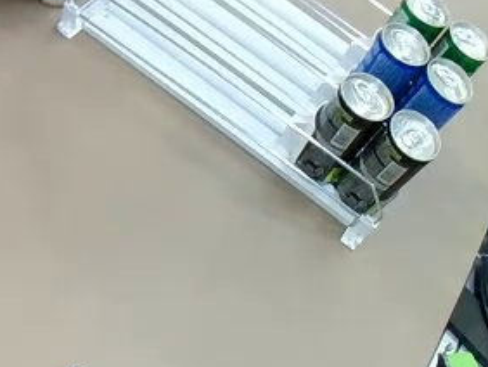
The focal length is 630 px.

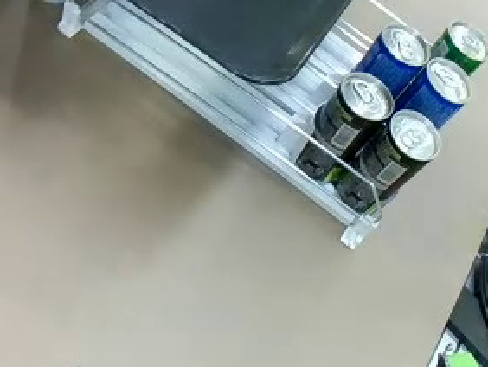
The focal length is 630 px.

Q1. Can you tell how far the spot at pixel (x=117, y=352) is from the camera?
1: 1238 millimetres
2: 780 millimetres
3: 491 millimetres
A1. 3

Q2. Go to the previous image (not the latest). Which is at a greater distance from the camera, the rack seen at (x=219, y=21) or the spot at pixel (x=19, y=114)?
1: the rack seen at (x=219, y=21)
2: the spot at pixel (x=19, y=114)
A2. 1

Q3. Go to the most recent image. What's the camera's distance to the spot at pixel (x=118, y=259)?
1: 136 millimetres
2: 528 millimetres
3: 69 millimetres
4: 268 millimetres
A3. 2

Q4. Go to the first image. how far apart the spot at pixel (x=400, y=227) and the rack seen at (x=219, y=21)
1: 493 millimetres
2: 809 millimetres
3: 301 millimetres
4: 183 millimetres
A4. 3

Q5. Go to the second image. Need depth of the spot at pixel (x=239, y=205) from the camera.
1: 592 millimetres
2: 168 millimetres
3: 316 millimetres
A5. 1

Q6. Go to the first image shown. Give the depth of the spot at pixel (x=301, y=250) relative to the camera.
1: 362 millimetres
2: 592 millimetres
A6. 2

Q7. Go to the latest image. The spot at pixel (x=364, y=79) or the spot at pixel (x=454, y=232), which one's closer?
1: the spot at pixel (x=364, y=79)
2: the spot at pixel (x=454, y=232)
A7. 1

